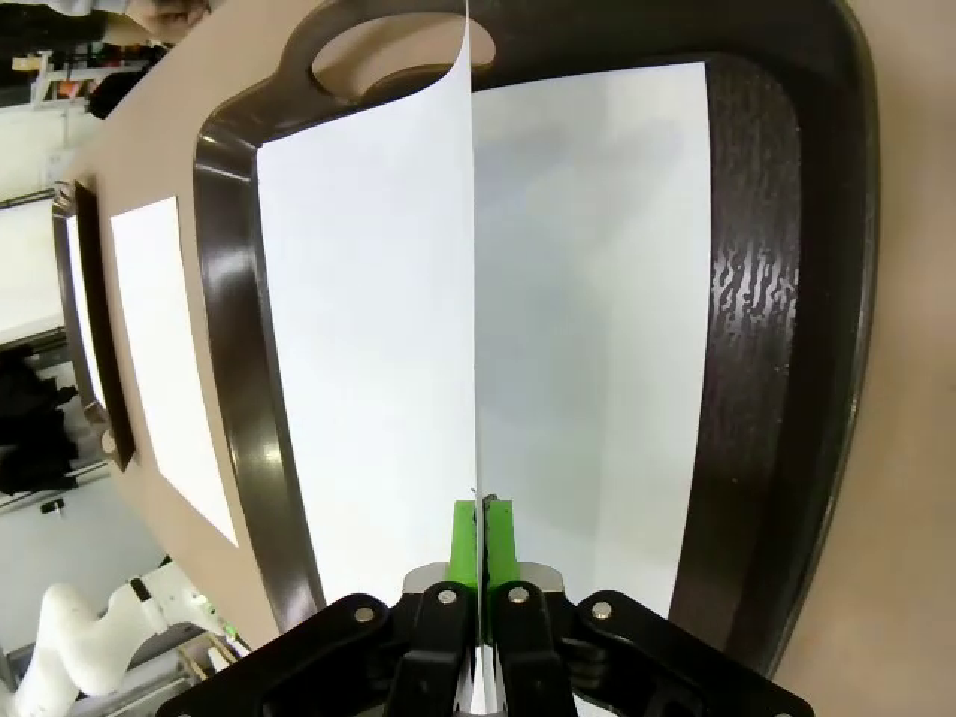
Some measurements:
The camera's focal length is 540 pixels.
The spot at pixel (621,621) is 6.7 centimeters above the tabletop.
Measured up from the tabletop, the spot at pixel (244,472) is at 2.7 centimeters.
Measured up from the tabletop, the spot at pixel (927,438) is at 0.0 centimeters.
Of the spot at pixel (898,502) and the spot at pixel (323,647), the spot at pixel (898,502) is lower.
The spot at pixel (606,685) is 7.3 centimeters above the tabletop.
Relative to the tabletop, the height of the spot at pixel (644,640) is 7.0 centimeters.
